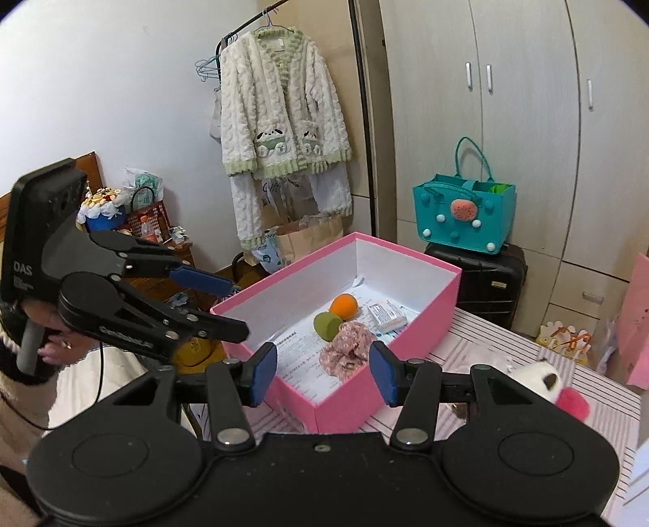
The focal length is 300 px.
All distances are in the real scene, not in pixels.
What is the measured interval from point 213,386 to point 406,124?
1168 mm

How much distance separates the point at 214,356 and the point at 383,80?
1.487 m

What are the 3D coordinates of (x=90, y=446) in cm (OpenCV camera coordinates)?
(-4.8, 3.4, 4.2)

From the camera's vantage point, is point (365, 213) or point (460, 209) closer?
point (460, 209)

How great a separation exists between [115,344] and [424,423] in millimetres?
170

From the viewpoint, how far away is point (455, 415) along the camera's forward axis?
1.062 ft

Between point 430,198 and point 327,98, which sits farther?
point 327,98

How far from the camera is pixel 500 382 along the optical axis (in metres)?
0.080

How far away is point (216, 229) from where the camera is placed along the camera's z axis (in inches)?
67.53

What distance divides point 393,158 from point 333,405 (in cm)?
123.8

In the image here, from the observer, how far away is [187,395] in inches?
3.42

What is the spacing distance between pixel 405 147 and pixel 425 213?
12.44 inches

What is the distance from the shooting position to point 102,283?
16.1 centimetres

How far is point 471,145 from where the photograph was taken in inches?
34.82

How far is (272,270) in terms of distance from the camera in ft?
5.311

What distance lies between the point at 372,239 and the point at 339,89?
1.067 m

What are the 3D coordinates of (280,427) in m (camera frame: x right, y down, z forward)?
(-0.052, 0.179, 0.341)

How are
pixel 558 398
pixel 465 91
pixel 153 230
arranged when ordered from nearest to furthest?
pixel 558 398, pixel 465 91, pixel 153 230

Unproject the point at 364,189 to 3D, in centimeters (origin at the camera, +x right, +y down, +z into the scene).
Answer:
(20.5, -45.2, 141.0)

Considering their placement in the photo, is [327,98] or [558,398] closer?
[558,398]

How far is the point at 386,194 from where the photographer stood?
1.351 metres

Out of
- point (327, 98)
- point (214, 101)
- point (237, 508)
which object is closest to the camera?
point (237, 508)

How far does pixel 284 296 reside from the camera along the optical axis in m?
0.458
